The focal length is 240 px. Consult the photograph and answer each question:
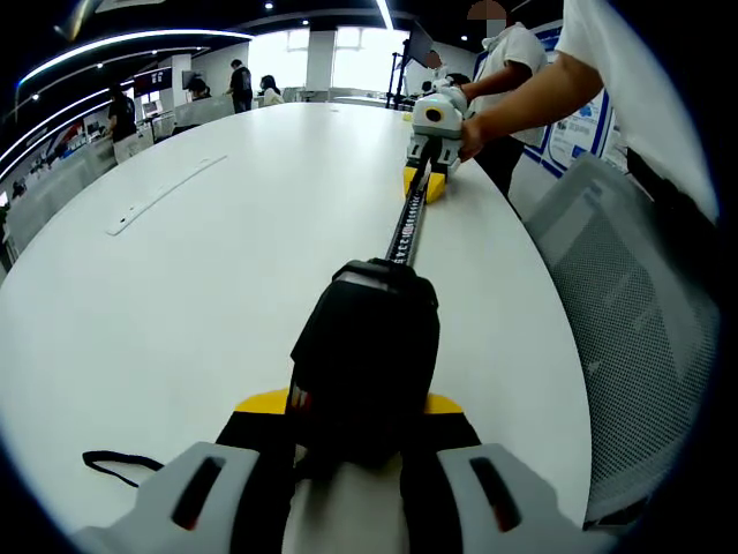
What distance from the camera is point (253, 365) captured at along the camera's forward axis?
0.452 feet

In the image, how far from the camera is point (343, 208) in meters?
0.280

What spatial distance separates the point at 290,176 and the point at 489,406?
0.379 meters

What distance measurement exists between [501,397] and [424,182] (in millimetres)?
314

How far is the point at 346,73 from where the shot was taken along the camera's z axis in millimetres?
3876

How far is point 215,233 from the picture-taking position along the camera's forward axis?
0.736 ft

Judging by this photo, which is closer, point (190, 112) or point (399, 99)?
point (190, 112)

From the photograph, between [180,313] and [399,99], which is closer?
[180,313]

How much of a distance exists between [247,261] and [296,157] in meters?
0.303

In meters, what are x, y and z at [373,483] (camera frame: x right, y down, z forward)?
(0.007, 0.107, 0.098)

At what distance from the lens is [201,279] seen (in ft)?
0.589

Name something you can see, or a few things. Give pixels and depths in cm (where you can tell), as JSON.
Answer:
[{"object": "mesh chair", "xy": [634, 312]}, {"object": "case", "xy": [367, 358], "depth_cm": 8.0}]

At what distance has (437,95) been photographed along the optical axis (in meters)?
0.273

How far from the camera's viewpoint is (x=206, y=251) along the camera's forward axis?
0.205 metres

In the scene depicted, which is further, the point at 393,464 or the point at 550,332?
the point at 550,332

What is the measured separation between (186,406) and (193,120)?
1.915 m

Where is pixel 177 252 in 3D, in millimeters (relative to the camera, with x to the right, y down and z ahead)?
(-190, -32, 199)

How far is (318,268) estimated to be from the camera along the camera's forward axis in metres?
0.205
